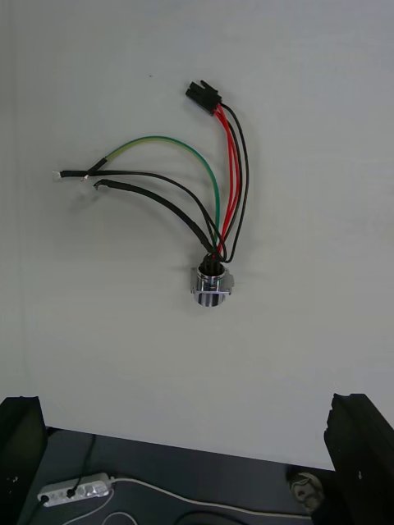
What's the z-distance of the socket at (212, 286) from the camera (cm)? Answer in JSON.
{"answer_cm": 24.9}
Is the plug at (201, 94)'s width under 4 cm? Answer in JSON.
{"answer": true}
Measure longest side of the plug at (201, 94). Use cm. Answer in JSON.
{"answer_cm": 2.5}
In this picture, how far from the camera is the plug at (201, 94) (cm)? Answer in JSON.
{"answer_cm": 23.6}
